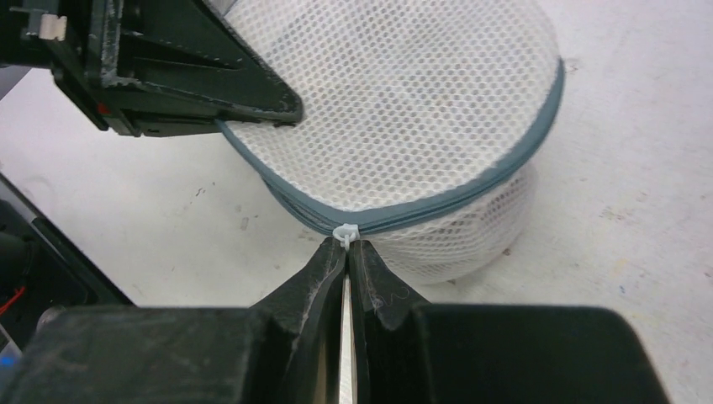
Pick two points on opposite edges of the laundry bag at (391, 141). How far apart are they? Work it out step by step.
Real span ~ 13.6 cm
Endpoints: (229, 141), (542, 141)
Span in pixels = 542 - 229 = 313 px
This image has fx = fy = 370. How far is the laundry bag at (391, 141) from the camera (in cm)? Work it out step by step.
Distance from the camera = focal length * real span / span in pixels = 370 * 13.6 / 313 = 16.1 cm
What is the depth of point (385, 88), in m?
0.168
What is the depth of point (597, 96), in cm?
28.3
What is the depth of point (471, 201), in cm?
14.7
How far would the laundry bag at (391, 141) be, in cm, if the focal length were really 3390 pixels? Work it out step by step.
Distance from the camera = focal length * real span / span in pixels = 3390 * 13.6 / 313 = 147.3 cm
